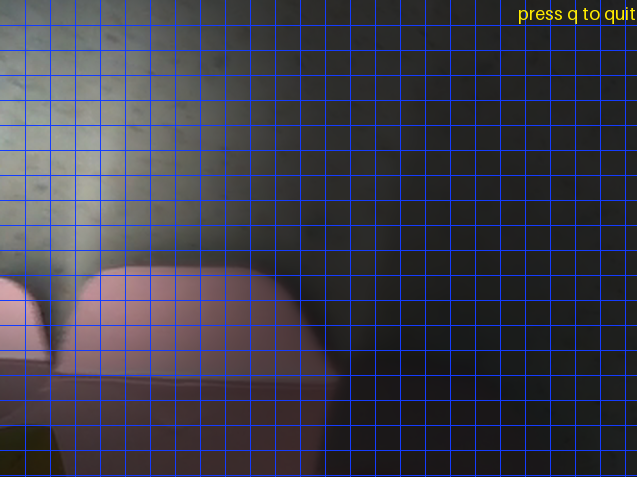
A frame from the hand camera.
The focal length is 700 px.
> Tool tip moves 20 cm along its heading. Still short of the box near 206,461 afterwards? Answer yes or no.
No.
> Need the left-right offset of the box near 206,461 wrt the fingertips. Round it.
My estimate is 5 cm left.
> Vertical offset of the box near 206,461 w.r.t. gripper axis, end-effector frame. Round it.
Shift 10 cm down to line up.
